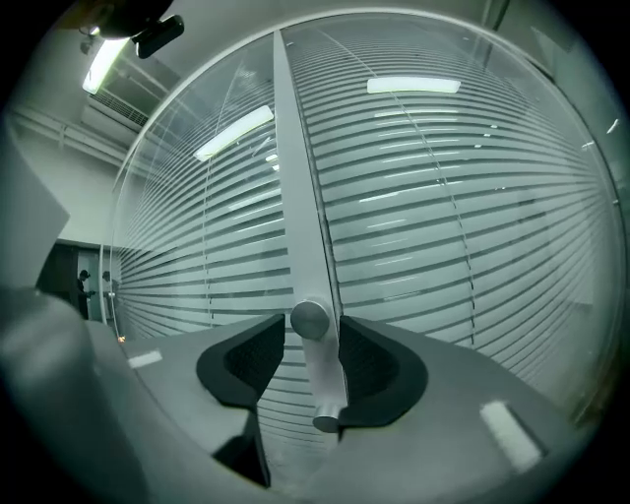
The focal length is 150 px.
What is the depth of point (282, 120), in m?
0.15
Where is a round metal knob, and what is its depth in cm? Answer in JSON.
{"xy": [310, 320], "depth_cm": 10.5}
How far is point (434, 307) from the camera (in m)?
0.12
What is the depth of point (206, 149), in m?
0.24
